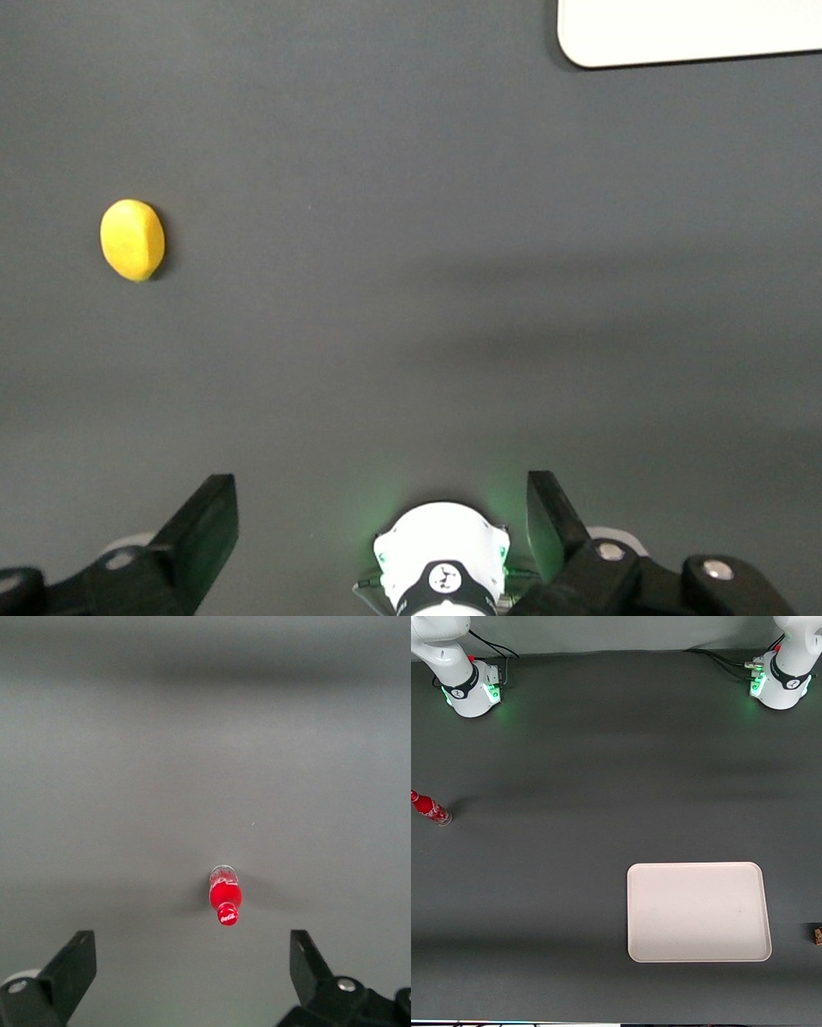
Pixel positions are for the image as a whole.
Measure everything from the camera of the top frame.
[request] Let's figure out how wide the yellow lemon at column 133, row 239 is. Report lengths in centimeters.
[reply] 6.6 centimeters.
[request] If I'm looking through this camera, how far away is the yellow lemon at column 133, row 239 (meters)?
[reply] 0.525 meters.
